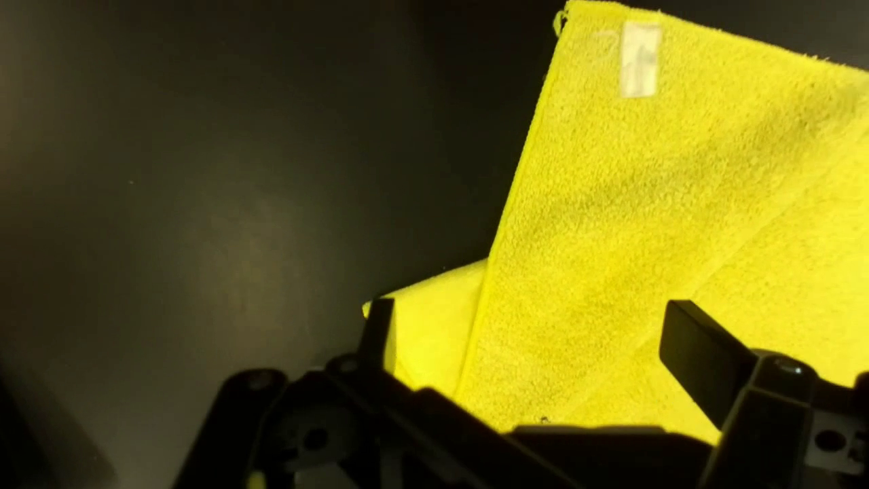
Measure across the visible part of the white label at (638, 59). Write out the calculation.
Real size ≈ 1.9 cm
Edges: (621, 58), (658, 61)
Size in the image = √((658 − 621)² + (61 − 58)²) = 37 px
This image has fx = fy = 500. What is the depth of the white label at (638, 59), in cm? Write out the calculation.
Distance from the camera = focal length × real size ÷ size in the image = 500 × 1.9 ÷ 37 = 25.7 cm
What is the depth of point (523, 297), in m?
0.300
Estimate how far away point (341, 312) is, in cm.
34.1
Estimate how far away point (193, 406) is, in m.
0.384
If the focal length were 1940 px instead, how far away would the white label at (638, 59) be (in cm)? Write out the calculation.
Distance from the camera = focal length × real size ÷ size in the image = 1940 × 1.9 ÷ 37 = 99.6 cm
